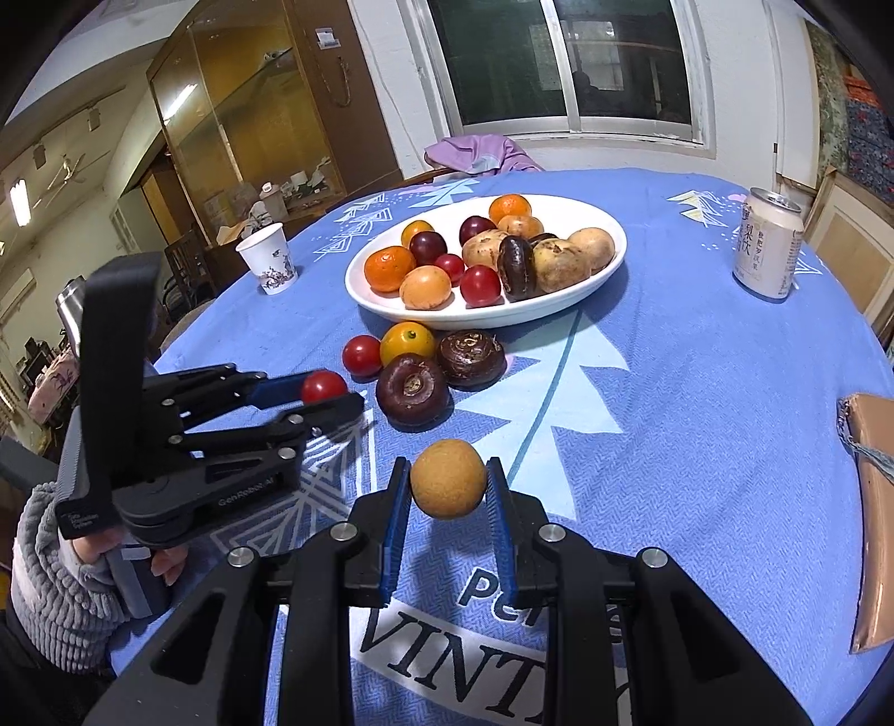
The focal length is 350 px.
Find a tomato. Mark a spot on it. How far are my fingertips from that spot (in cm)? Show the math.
Where the fingertips would meet: at (452, 475), depth ≈ 12.9 cm
Tomato: at (361, 359), depth ≈ 23.1 cm
Ahead = object depth - fingertip depth = 23.1 - 12.9 = 10.2 cm
Right of the fingertips ≈ -6.1 cm
Down from the fingertips ≈ -5.1 cm
Total distance = √(ahead² + right² + down²) = √(10.2² + (-6.1)² + (-5.1)²) = 12.9 cm
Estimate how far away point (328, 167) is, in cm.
110.6
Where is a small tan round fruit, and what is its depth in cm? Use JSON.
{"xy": [448, 477], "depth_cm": 10.6}
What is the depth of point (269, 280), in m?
0.41
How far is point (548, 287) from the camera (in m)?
0.23
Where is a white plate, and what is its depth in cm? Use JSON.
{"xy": [563, 215], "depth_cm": 32.5}
